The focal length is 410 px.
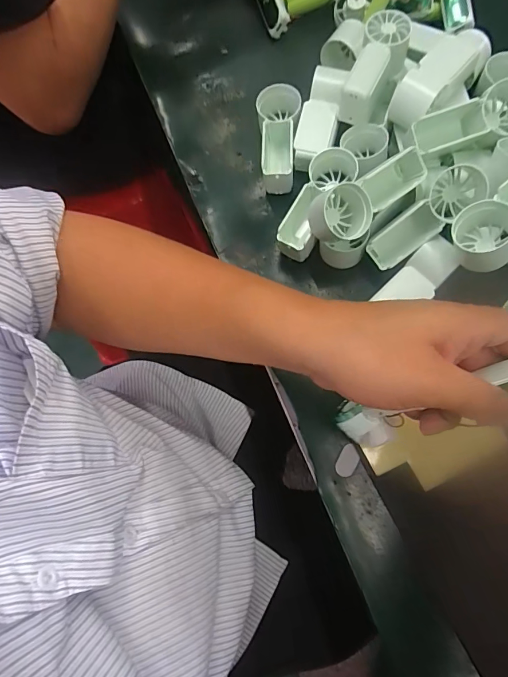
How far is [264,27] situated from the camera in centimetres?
43.7

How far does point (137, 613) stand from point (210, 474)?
114 mm

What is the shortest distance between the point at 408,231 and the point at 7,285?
29.1cm

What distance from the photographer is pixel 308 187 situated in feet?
1.131

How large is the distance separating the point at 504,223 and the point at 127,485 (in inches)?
12.68

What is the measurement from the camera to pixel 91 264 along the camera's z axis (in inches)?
10.86

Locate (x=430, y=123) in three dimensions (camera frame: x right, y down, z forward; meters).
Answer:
(0.141, -0.169, 0.328)

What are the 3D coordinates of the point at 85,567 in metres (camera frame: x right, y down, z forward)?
(-0.088, 0.121, 0.211)

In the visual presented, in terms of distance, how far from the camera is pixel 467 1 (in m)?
0.393

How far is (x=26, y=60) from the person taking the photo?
371 millimetres

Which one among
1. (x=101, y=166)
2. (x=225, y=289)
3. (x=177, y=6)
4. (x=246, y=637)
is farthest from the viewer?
(x=101, y=166)

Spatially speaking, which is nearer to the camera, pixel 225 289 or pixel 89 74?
pixel 225 289

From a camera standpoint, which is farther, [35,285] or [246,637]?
[246,637]

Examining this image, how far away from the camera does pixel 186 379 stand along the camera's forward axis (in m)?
0.485

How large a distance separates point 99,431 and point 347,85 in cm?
32.7

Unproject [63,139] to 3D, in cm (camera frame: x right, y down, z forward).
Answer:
(-26.6, -27.6, 60.0)

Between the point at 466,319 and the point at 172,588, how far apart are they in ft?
0.831

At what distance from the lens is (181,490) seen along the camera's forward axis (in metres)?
0.307

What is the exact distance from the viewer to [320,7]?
0.429 m

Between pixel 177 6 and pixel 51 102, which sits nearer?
pixel 51 102

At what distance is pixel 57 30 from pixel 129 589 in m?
0.437

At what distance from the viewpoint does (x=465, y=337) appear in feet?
0.673

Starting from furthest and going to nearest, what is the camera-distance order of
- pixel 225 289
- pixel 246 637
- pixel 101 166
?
pixel 101 166
pixel 246 637
pixel 225 289
